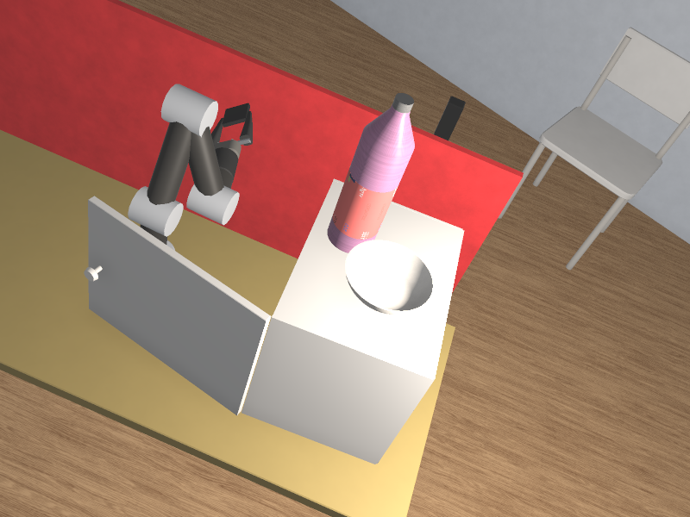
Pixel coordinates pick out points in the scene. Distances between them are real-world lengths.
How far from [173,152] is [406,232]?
1.558 feet

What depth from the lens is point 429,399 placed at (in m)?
1.449

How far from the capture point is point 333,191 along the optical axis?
4.372ft

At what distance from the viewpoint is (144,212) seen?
1.349 meters

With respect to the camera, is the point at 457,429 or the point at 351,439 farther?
the point at 457,429

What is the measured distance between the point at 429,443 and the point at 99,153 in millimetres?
1369

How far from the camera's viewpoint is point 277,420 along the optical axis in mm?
1295

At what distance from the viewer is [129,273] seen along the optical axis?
3.986ft

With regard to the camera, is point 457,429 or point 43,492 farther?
point 457,429

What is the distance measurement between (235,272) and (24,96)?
944 mm

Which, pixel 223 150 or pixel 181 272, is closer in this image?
pixel 181 272

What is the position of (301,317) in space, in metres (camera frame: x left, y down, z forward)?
(0.071, 0.096, 1.106)

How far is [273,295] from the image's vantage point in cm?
152.2

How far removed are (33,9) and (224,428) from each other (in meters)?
1.217

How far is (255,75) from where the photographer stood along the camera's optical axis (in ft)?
5.512

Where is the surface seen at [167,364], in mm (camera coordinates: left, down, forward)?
(346, 206, 1329)

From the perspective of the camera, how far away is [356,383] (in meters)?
1.153
